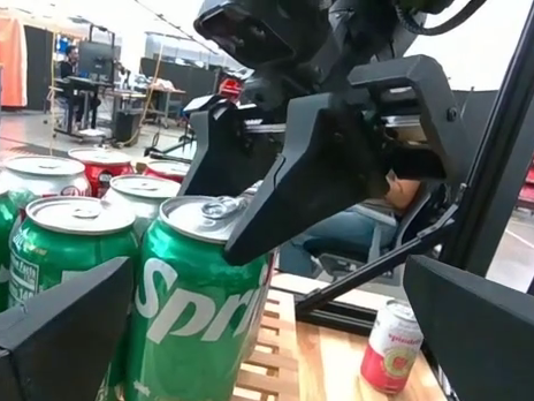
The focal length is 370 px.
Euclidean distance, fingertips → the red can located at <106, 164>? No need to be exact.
roughly 10 inches
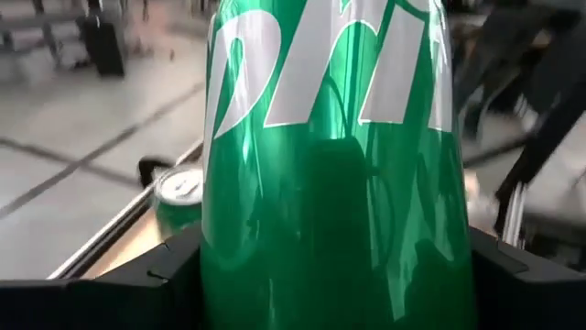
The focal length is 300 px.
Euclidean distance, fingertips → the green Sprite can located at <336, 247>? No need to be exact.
roughly 2 inches
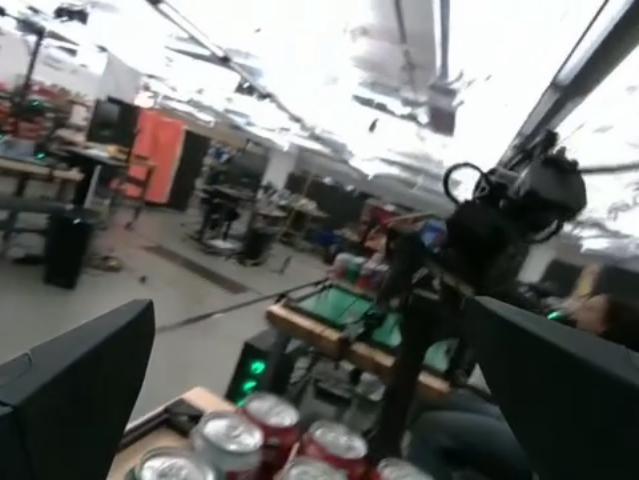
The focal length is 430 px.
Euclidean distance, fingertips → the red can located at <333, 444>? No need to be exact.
roughly 13 inches
